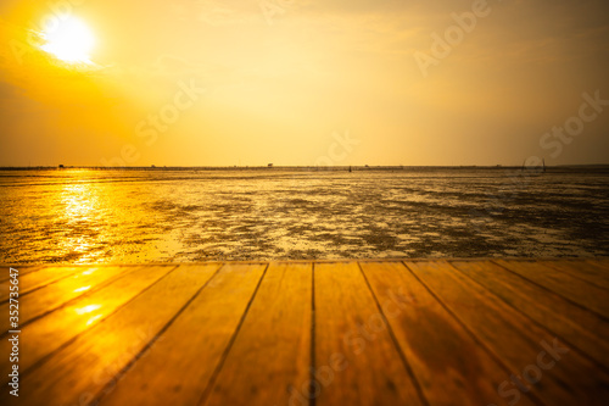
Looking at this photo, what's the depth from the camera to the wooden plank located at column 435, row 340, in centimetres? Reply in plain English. About 65.3 centimetres.
